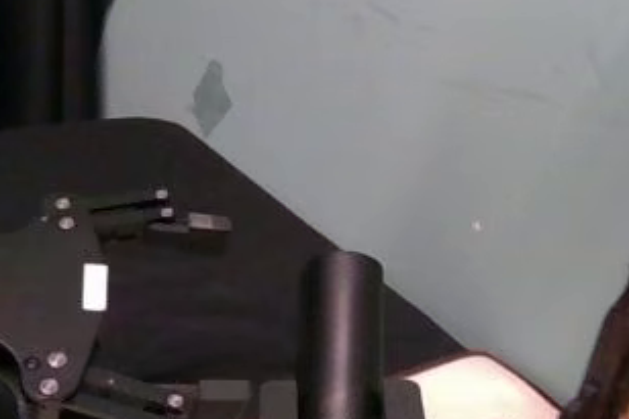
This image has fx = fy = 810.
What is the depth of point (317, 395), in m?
0.16
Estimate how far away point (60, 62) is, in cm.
91.9
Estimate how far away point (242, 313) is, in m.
0.53
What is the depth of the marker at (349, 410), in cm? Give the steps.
Physical size ~ 1.6 cm
Endpoints: (298, 409), (380, 411)
Size in pixels = sqrt((380 - 298)**2 + (411 - 409)**2) = 82 px
Depth = focal length * physical size / size in pixels = 810 * 1.6 / 82 = 15.8 cm
